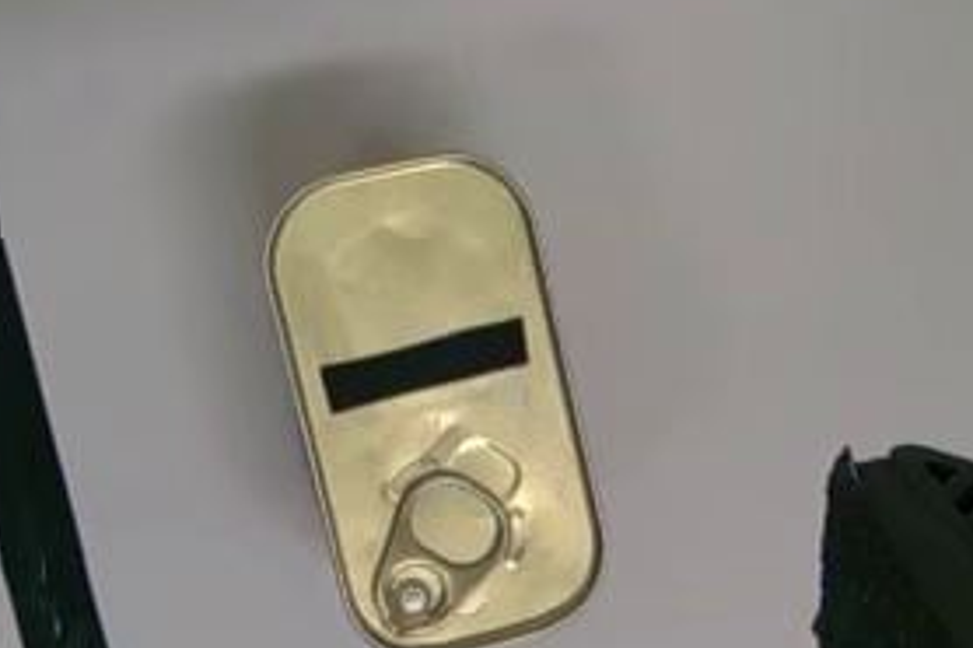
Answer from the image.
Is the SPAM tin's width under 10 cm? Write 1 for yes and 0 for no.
1
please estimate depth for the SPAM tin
28.3 cm
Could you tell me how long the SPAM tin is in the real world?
10.0 cm
